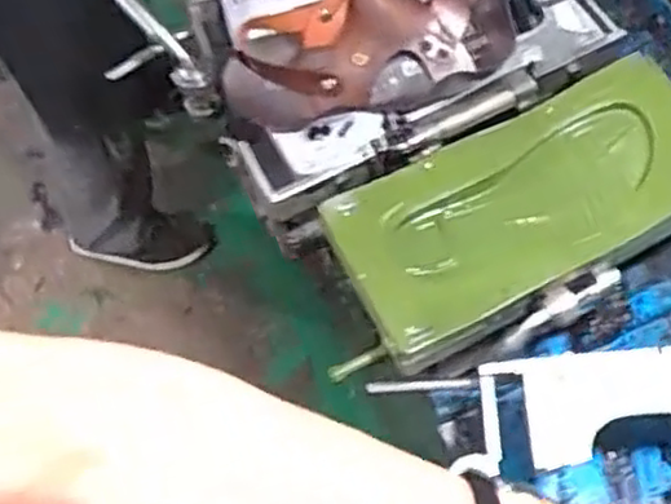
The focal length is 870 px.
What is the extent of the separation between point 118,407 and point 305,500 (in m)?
0.105

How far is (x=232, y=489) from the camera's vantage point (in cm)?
43.5

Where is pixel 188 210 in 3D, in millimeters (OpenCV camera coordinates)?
(-297, -90, 1891)

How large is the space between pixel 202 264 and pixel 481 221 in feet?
3.787

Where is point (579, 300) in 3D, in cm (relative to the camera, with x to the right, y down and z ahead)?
(21.9, 4.3, 75.4)

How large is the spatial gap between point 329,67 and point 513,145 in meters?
0.205

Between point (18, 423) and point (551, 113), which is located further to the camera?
point (551, 113)

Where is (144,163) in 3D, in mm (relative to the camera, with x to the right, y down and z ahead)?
(-383, -185, 1879)

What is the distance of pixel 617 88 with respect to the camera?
849 millimetres

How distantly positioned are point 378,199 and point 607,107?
252 mm

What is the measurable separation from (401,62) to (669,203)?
29.8 centimetres

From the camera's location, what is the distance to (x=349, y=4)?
86.2 cm

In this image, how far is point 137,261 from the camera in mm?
1841

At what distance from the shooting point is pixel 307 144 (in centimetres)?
88.1

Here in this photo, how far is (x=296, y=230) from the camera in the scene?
1.015 meters

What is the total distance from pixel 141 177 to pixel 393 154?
1131 mm

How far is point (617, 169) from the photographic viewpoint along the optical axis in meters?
0.825

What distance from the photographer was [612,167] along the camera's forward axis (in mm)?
827

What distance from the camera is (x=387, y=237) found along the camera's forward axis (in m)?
0.835

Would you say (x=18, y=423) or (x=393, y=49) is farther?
(x=393, y=49)
